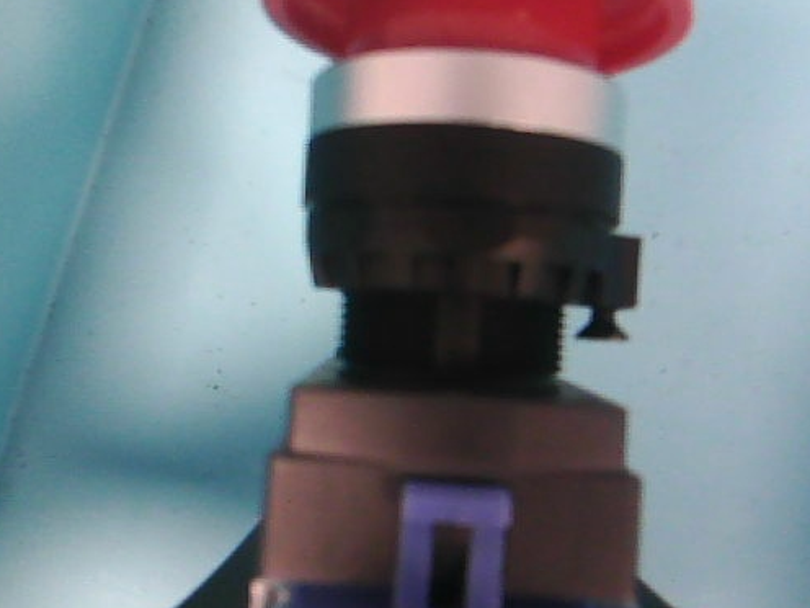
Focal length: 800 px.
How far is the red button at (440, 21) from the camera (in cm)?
8.3
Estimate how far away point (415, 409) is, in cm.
6.5
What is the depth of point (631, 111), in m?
0.184
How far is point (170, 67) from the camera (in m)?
0.170
